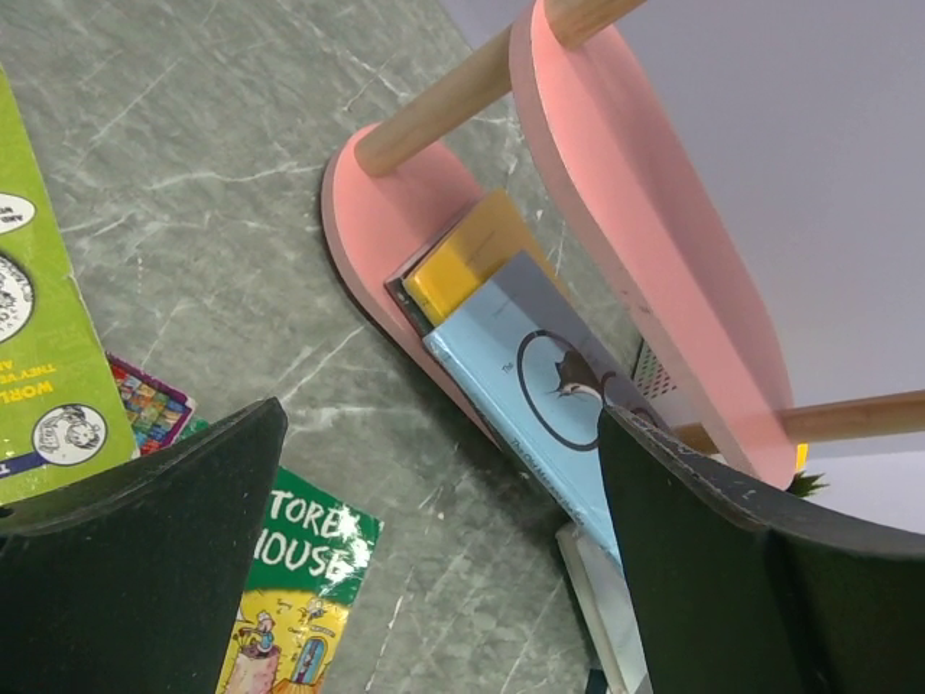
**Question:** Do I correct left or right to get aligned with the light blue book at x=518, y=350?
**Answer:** right

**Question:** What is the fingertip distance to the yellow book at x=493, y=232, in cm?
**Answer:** 31.3

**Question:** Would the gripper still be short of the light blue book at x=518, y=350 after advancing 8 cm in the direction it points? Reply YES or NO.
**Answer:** YES

